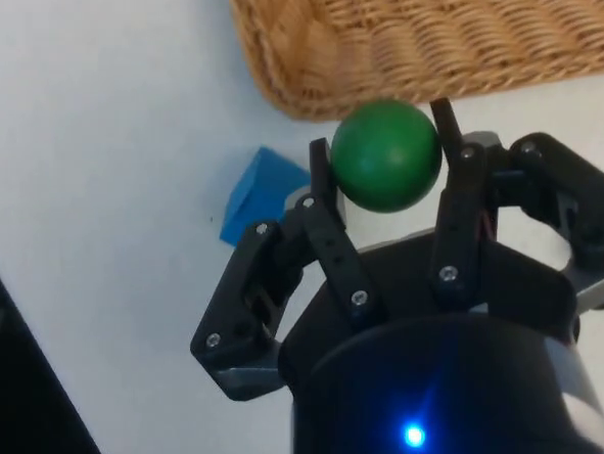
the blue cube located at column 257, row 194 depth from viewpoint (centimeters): 38.0
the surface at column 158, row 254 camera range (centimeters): 47.6
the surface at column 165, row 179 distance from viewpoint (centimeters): 43.8
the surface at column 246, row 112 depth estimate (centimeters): 40.6
